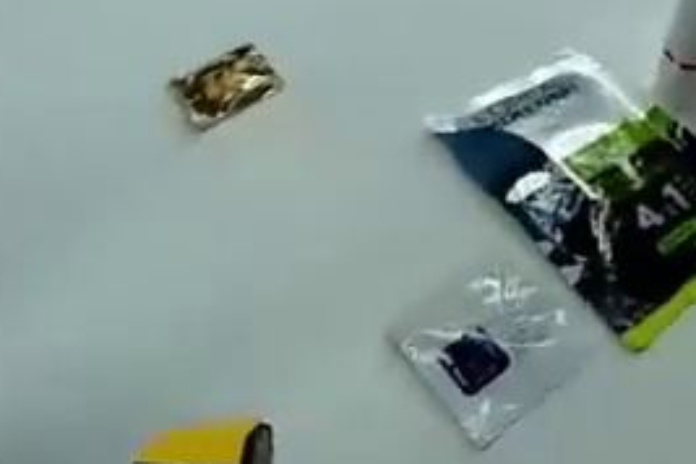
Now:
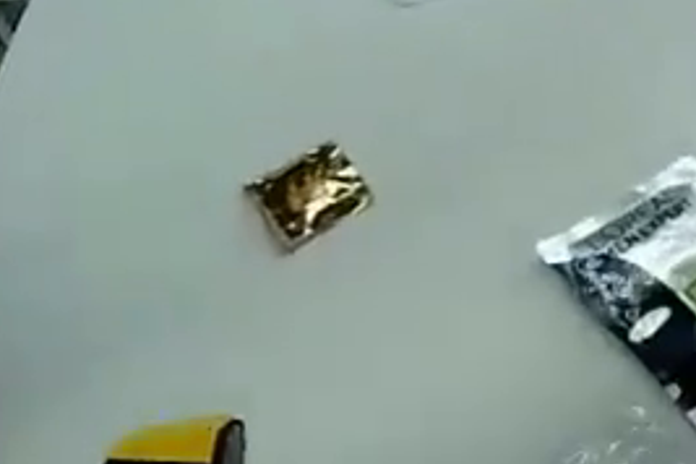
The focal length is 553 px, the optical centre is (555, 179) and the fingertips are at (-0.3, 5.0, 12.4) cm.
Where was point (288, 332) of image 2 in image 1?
[193, 201]
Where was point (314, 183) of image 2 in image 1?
[231, 76]
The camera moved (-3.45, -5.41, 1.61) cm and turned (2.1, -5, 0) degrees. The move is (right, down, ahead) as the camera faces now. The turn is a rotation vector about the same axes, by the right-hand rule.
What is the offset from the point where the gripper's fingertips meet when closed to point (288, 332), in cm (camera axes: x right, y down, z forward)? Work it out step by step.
In image 1: (193, 201)
Lens distortion: too large to triangulate
Depth ≈ 23.7 cm
Right of the camera ≈ -12.9 cm
Down from the camera ≈ 7.4 cm
Offset = (right, down, depth) − fingertips = (-12.9, 7.4, 23.7) − (-0.3, 5.0, 12.4) = (-12.6, 2.4, 11.3) cm
Between the fingers? no
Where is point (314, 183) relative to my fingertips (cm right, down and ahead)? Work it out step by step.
In image 1: (231, 76)
Lens distortion: too large to triangulate
Depth ≈ 30.0 cm
Right of the camera ≈ -14.0 cm
Down from the camera ≈ 0.3 cm
Offset = (right, down, depth) − fingertips = (-14.0, 0.3, 30.0) − (-0.3, 5.0, 12.4) = (-13.7, -4.7, 17.6) cm
Between the fingers? no
